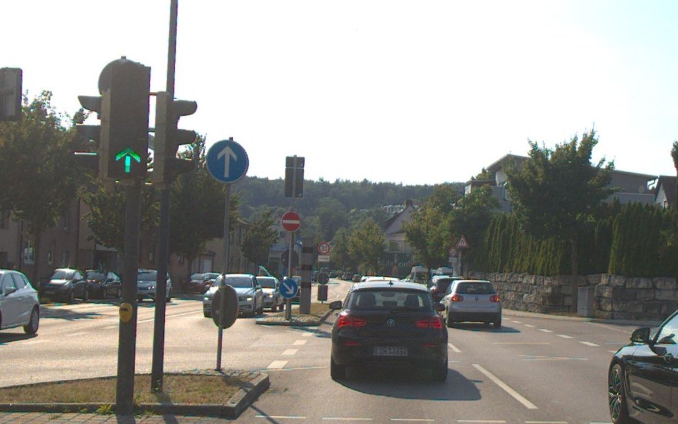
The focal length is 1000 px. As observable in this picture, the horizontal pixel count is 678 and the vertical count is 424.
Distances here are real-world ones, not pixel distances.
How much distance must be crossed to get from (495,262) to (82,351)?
139 ft

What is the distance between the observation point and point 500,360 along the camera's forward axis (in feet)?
61.9

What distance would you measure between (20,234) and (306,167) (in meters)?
25.9

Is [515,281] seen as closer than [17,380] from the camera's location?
No

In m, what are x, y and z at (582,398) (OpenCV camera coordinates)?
(3.15, 2.29, 12.75)

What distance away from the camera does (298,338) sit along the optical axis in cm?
2418

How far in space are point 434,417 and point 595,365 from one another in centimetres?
789

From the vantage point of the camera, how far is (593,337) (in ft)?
86.3

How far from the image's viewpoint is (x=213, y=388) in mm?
12049

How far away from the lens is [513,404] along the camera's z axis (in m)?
12.1

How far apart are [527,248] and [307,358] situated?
3579 centimetres

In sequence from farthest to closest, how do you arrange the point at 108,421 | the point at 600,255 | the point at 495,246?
the point at 495,246 → the point at 600,255 → the point at 108,421

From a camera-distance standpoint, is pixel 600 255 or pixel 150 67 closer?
pixel 150 67

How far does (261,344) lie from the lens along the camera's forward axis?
71.3ft

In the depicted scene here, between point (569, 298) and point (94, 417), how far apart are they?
124 feet

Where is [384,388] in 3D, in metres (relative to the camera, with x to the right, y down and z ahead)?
(0.62, 2.29, 13.59)

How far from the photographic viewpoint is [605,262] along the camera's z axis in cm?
4533

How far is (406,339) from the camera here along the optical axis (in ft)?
46.1

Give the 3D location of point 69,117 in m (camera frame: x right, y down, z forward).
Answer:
(-12.28, -4.06, 46.80)

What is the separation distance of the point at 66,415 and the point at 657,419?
20.0ft

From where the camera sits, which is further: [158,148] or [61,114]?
[61,114]

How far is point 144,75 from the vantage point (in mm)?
10432

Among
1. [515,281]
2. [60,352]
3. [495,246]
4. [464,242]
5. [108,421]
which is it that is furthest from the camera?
[464,242]
